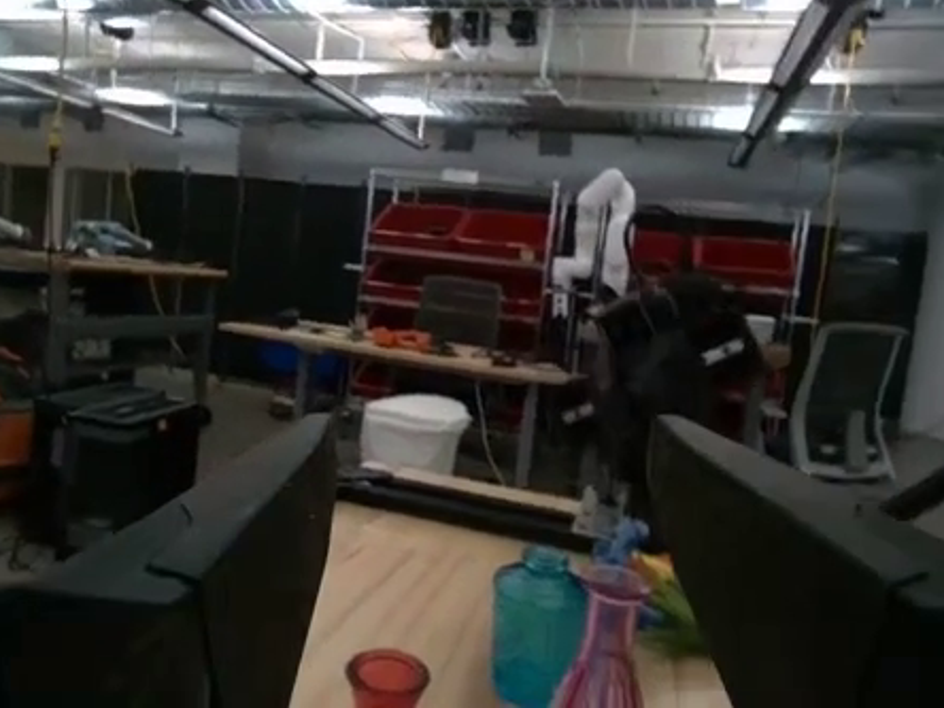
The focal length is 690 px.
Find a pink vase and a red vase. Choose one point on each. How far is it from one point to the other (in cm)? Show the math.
Pink vase: at (613, 590), depth ~ 33.8 cm
Red vase: at (385, 675), depth ~ 30.8 cm
Offset across the image ~ 11.3 cm
Depth offset = 33.8 - 30.8 = 3.0 cm
Straight-line distance = sqrt(offset across the image**2 + depth offset**2) = sqrt(11.3**2 + 3.0**2) = 11.7 cm
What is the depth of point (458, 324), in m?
3.531
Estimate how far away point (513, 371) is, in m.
2.809
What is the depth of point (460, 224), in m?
3.735
